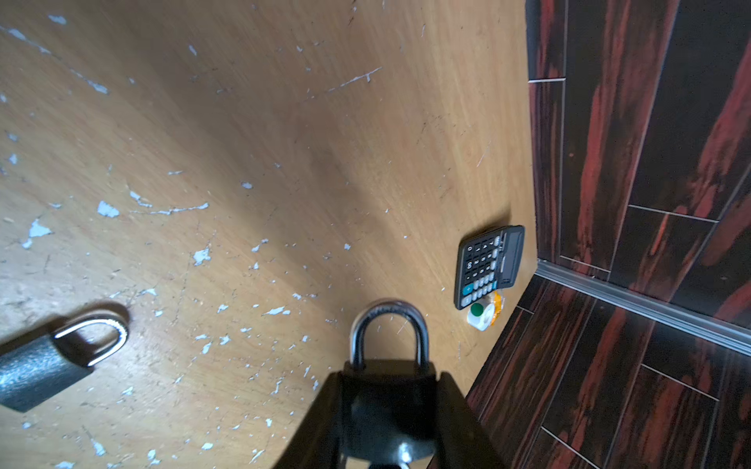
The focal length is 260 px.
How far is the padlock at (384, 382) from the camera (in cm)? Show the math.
Real size ≈ 3.0 cm
Edges: (341, 382), (436, 384)
Size in the image = √((436 − 341)² + (384 − 382)²) = 95 px
Depth = focal length × real size / size in the image = 260 × 3.0 / 95 = 8.2 cm
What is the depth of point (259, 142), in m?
0.181
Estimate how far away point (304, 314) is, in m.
0.245
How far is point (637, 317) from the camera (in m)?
0.627
